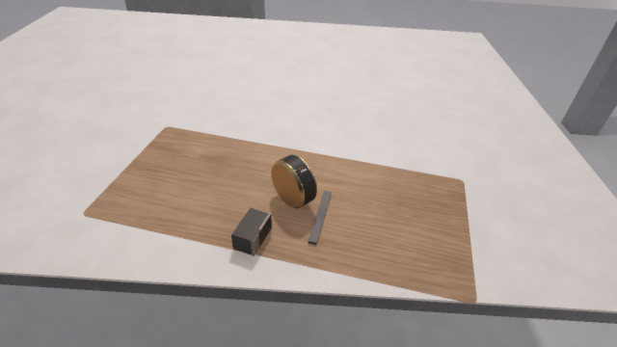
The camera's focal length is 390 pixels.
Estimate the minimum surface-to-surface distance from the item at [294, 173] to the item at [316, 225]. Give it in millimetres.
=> 15
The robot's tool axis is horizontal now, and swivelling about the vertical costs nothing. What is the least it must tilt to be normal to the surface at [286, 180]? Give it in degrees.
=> 0
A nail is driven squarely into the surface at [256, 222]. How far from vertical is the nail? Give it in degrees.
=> 0
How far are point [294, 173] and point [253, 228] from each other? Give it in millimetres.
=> 104
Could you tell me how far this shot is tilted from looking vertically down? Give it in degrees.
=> 50
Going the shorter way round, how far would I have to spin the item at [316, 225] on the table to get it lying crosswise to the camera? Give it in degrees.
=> 76
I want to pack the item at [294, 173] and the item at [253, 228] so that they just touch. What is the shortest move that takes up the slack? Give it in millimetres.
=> 49
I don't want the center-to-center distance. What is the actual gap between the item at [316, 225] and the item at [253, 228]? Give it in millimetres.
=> 62
